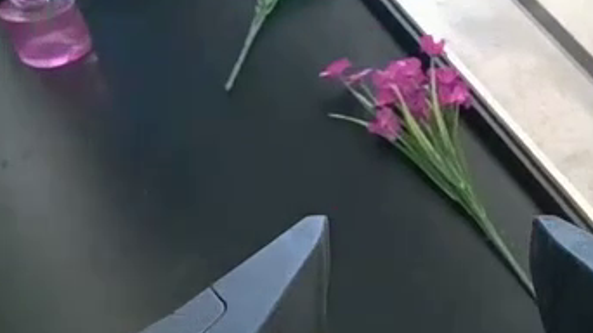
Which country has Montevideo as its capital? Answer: Montevideo is the capital of Uruguay.
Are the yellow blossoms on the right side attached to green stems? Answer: The blossoms on the right are pinkish-purple rather than yellow, and they are attached to green stems.
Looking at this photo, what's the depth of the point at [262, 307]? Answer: 70 millimeters.
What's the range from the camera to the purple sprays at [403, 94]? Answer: 576 millimeters.
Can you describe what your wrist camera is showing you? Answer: I'm looking down at a dark surface with a spray of magenta flowers lying on the right, near a pale strip along the edge. Part of another green stem and the lower part of a clear pink container are at the top. My two gripper fingers reach in from the bottom of the view.
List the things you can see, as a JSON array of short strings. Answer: ["spray of magenta flowers", "partly visible green stem", "pink see-through container", "dark surface", "pale strip along the edge", "gripper fingers"]
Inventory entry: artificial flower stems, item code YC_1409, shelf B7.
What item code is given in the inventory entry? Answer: YC_1409
